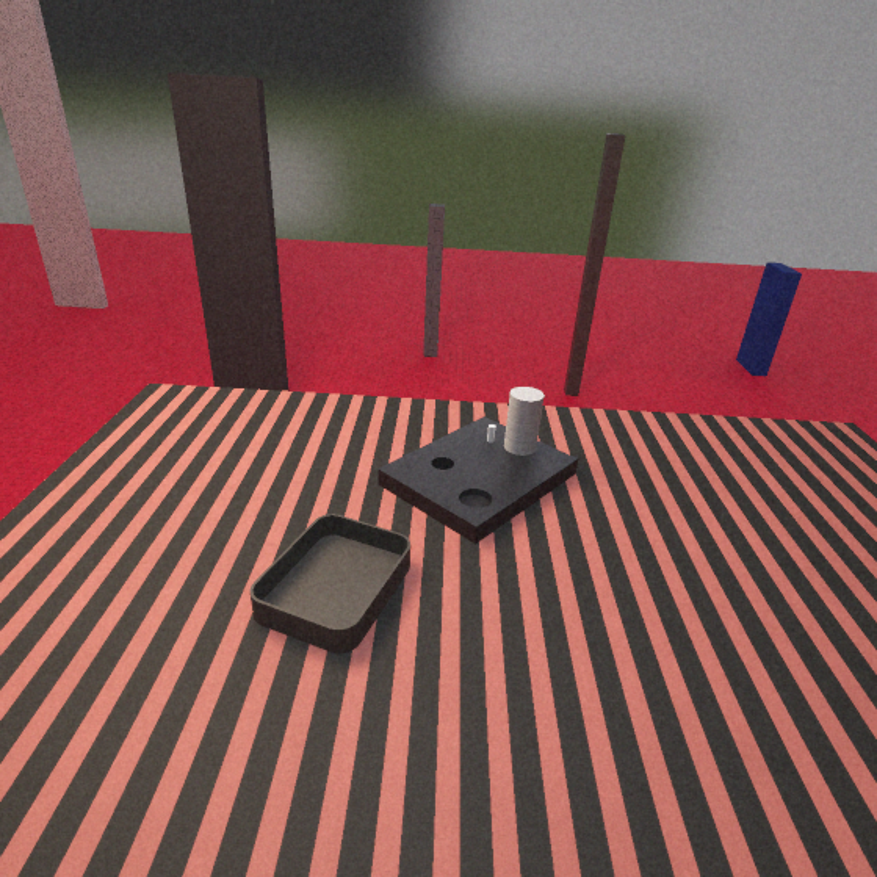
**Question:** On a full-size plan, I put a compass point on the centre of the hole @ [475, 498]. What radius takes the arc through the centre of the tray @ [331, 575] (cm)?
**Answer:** 13.6 centimetres

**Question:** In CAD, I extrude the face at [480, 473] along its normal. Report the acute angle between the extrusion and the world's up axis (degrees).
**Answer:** 0°

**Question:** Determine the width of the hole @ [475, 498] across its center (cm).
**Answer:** 2.8 centimetres

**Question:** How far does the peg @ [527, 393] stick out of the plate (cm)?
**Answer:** 5.6 centimetres

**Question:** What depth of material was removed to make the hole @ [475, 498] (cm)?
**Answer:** 0.6 centimetres

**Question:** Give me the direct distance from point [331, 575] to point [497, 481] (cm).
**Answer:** 16.6 centimetres

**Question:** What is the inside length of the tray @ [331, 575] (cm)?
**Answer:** 9.6 centimetres

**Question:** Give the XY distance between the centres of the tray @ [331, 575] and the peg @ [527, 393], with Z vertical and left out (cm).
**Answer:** 23.1 centimetres

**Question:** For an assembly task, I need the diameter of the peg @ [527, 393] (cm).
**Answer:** 3.1 centimetres

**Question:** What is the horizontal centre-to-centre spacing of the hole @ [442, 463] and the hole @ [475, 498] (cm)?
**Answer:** 5.8 centimetres

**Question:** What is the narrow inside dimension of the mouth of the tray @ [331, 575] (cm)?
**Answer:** 7.4 centimetres

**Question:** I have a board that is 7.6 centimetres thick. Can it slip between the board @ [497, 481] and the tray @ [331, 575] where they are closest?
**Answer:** No

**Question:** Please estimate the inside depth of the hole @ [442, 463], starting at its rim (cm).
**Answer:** 1.0 centimetres

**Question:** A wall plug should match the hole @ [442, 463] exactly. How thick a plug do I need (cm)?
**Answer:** 2.1 centimetres

